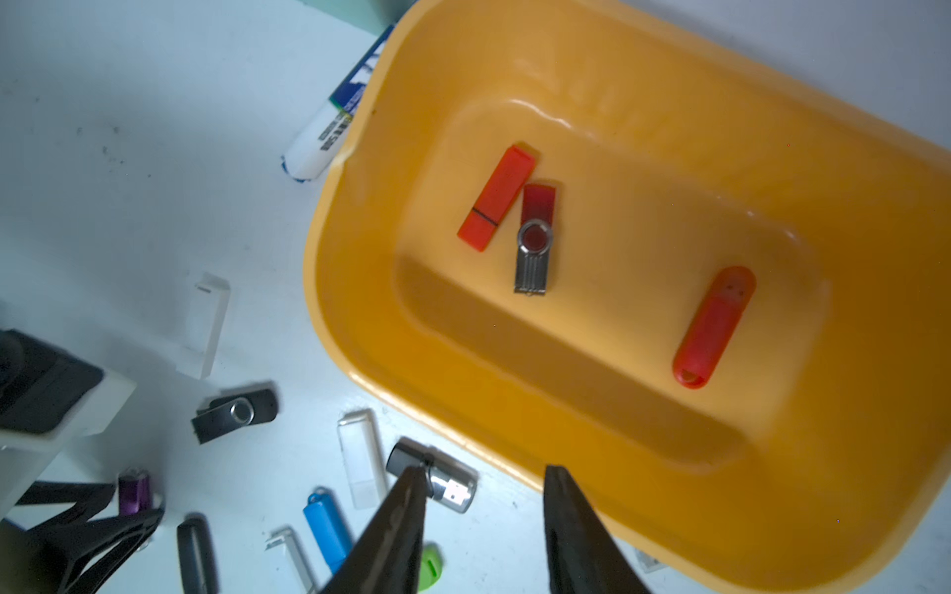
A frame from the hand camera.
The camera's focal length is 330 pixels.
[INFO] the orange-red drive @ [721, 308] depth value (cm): 16.9
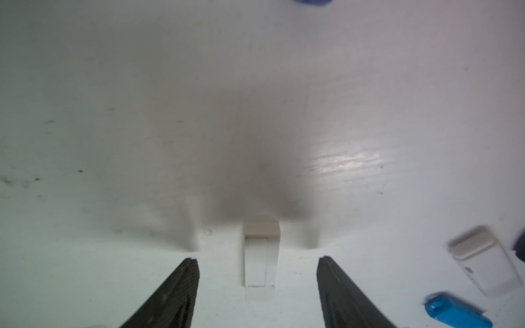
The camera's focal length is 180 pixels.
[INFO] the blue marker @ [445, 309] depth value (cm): 12.0
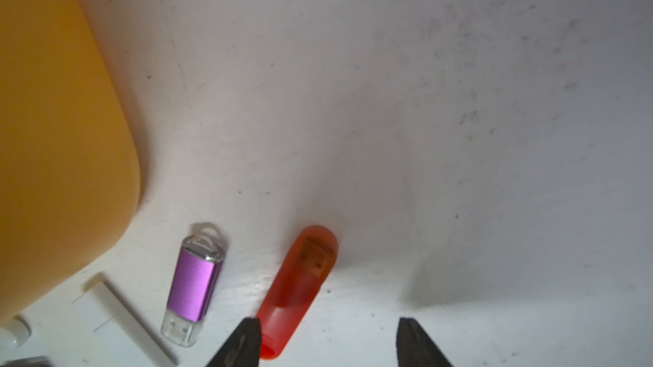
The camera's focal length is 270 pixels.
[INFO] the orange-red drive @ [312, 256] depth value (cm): 9.8
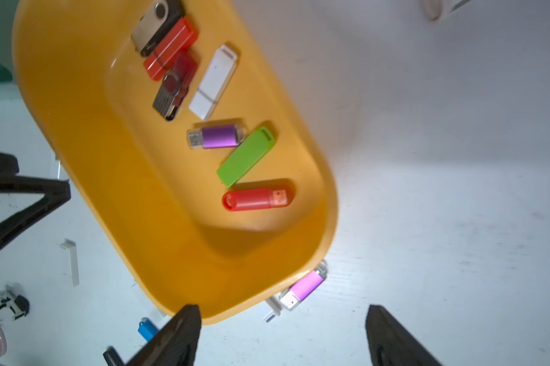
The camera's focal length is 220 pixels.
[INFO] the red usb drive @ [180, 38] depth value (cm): 17.3
